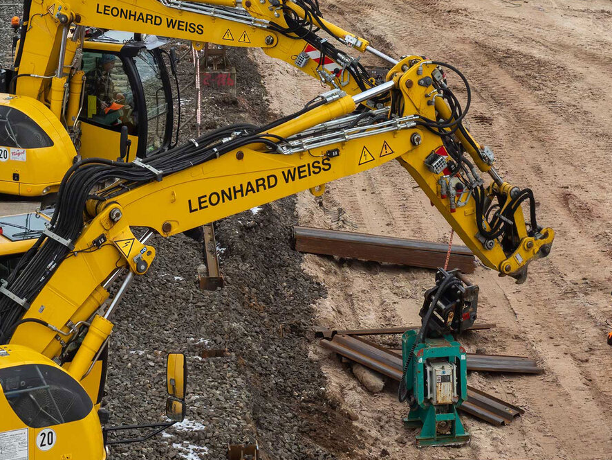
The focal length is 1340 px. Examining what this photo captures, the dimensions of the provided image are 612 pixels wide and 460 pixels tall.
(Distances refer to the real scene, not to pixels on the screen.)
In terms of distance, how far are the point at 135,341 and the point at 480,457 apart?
12.3 ft

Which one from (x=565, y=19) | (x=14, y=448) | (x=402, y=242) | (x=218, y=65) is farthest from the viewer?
(x=565, y=19)

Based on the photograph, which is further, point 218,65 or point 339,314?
point 218,65

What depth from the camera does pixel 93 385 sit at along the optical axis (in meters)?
10.5

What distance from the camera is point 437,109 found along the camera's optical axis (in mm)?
12154

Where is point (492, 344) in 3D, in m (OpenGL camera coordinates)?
(2.18, -1.35, -15.94)

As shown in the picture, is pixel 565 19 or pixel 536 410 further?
pixel 565 19

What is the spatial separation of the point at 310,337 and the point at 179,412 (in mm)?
6248

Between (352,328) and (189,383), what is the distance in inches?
132

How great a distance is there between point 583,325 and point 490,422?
2.76 meters

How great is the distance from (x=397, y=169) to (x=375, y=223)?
2.26m

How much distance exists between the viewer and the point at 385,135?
11807mm

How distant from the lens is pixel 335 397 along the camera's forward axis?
47.9ft

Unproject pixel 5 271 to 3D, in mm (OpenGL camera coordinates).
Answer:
(-2319, -313, -10217)

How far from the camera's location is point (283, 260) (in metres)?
17.4

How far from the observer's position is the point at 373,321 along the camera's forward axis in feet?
53.7

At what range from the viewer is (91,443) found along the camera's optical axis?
939 cm

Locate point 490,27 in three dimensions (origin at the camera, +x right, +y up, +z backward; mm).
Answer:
(3686, 4048, -27719)

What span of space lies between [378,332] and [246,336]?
5.82ft

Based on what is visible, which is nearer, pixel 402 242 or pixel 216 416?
pixel 216 416

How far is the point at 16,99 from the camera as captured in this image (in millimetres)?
15207

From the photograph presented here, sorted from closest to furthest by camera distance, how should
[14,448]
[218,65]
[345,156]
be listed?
[14,448] < [345,156] < [218,65]

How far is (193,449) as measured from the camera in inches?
483
